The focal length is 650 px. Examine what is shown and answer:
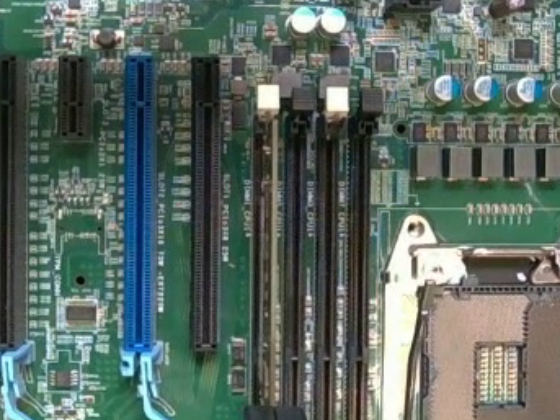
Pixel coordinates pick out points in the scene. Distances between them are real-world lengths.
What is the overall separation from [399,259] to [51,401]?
0.397 feet

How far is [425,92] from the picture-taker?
0.699ft

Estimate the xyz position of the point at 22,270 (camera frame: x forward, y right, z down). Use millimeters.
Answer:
(198, -81, 19)

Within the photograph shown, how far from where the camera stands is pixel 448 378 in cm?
21.6

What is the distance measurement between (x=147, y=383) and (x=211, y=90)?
0.298ft

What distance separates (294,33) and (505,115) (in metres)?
0.075

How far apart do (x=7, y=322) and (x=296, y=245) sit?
93mm

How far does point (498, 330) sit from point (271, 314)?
0.245 feet

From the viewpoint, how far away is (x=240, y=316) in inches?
8.22

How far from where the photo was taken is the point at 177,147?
0.671 feet

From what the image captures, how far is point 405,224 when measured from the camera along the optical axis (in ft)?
0.701

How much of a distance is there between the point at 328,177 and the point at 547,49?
8.5 centimetres

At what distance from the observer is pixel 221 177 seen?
0.206 meters

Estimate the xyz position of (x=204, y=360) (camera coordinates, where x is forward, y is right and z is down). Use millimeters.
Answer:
(208, -25, 48)

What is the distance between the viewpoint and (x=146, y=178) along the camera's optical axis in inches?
7.63

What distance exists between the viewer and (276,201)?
20.7cm

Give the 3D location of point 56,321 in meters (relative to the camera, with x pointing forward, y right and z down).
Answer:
(0.202, -0.072, 0.036)

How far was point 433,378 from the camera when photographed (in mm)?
216
